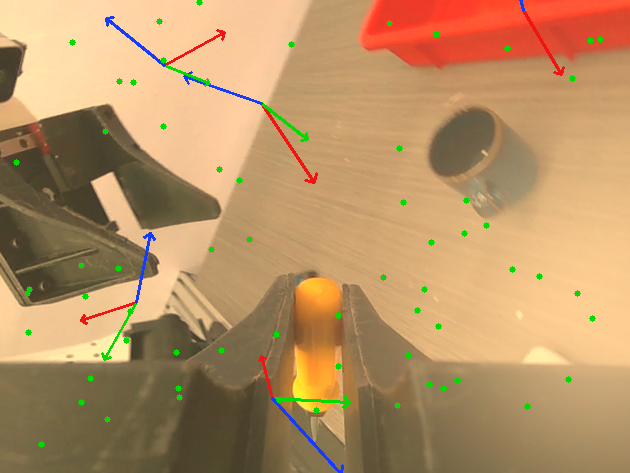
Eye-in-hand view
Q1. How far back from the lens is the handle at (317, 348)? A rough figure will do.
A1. 0.13 m

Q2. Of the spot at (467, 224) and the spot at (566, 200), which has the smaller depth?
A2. The spot at (566, 200)

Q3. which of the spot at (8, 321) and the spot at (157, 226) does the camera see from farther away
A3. The spot at (8, 321)

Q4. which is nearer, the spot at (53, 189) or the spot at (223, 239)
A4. The spot at (53, 189)

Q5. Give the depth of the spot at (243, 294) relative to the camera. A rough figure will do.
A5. 0.66 m

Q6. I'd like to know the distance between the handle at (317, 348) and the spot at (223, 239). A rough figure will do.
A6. 0.66 m

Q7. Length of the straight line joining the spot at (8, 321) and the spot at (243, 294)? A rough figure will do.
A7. 0.41 m

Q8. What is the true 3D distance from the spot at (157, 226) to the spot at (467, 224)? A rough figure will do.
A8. 0.27 m

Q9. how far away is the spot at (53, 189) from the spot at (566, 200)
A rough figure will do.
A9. 0.38 m

